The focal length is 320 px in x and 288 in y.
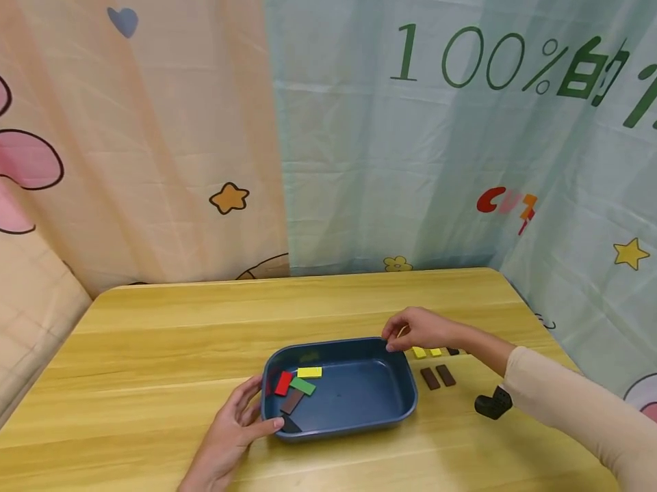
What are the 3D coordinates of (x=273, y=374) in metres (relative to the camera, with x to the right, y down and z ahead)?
(-0.095, 0.250, 0.572)

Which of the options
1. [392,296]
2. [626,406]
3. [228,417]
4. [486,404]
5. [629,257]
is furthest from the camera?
[392,296]

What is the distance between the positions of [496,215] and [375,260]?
0.360 meters

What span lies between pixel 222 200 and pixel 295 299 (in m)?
0.295

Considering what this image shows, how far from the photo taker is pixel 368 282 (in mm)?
815

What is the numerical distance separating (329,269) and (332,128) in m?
0.420

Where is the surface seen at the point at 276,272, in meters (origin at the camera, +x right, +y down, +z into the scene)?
(-0.140, 0.081, 0.897)

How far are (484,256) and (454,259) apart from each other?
9.9 cm

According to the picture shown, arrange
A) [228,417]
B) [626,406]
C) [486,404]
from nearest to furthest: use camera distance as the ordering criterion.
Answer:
1. [626,406]
2. [486,404]
3. [228,417]

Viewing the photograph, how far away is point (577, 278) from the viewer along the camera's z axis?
24.13 inches

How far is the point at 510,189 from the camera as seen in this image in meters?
0.779

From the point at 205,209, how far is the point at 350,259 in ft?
1.267

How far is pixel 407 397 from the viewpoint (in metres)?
0.548

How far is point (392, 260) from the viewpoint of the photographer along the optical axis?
0.877 meters

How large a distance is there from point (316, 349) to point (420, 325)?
21.6 cm

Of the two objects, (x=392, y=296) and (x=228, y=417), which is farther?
(x=392, y=296)

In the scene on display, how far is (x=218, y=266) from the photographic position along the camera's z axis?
82.7 cm

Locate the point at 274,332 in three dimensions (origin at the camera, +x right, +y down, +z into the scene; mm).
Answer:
(-112, 204, 693)

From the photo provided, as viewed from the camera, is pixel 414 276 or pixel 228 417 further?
pixel 414 276

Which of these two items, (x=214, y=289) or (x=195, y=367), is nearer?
(x=195, y=367)

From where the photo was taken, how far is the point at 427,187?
72.7 cm

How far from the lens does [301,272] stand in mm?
886

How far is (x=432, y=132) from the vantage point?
0.647 m
